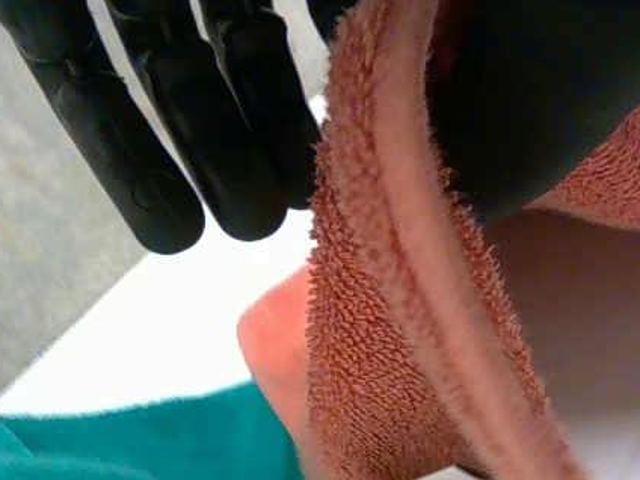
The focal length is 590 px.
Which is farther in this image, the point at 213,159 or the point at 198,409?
the point at 198,409

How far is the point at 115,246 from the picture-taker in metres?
0.63

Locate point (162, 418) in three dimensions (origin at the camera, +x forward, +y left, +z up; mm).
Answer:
(341, 91, -104)

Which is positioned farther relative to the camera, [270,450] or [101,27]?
[101,27]

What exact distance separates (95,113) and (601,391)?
21.0 centimetres

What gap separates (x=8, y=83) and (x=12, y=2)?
521mm

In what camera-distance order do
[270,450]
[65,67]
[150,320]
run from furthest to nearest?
1. [150,320]
2. [270,450]
3. [65,67]

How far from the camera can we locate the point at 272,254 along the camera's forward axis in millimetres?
482

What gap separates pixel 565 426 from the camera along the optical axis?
0.23 m

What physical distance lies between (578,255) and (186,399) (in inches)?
9.15

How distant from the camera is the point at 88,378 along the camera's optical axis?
1.653ft

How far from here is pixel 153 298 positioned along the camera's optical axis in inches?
21.82

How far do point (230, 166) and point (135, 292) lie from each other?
1.629 ft

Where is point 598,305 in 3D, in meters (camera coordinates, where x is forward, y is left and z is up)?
(0.260, -0.122, -0.029)

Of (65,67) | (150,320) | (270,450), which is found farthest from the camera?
(150,320)

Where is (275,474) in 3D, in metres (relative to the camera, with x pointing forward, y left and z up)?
(0.277, 0.021, -0.111)

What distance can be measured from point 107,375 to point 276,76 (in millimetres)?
417

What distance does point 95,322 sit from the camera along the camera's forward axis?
1.933ft

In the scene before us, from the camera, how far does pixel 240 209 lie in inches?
5.11

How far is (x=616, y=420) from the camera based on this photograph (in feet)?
0.72

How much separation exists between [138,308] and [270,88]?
46.2cm

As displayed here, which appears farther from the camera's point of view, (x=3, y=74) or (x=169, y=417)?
(x=3, y=74)

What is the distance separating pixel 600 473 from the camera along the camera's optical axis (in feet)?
0.69
